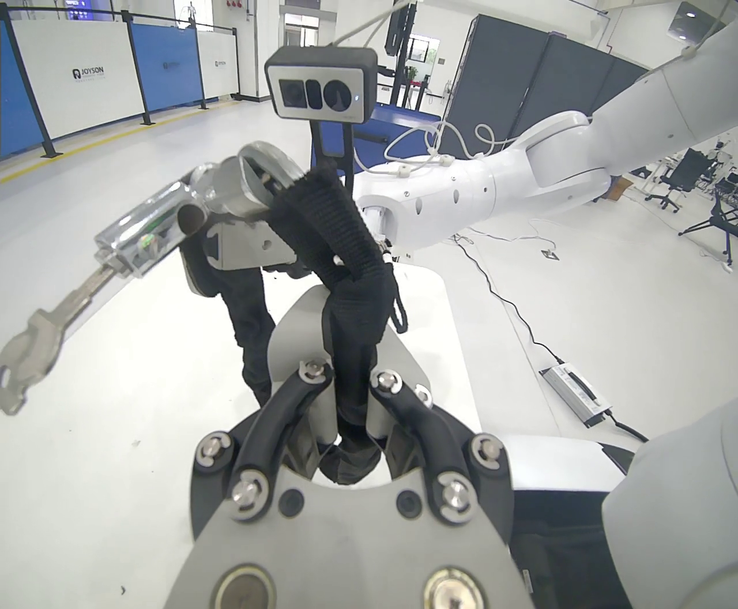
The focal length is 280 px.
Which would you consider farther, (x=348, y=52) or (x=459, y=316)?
(x=459, y=316)

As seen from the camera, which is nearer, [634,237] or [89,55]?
[89,55]

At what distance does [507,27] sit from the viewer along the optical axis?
8.347 ft

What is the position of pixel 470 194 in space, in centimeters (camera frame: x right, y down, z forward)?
(13.8, -13.5, 31.9)

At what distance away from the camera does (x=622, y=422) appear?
3.865ft

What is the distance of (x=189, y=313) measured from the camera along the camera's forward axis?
445 mm

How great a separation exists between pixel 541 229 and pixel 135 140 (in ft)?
14.213

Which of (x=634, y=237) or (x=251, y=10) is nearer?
(x=634, y=237)

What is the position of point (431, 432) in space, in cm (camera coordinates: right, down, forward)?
(2.2, 3.4, 7.5)

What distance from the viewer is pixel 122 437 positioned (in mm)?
294

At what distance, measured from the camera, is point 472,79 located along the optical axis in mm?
2867

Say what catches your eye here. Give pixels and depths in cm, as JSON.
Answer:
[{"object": "lock", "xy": [143, 227], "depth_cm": 8.6}]

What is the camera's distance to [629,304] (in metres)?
1.931

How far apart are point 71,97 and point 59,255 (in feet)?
7.343

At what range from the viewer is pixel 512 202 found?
13.11 inches

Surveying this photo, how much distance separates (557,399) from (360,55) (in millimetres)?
1490

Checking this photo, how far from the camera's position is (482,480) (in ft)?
0.215

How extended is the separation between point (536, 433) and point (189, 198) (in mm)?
1351
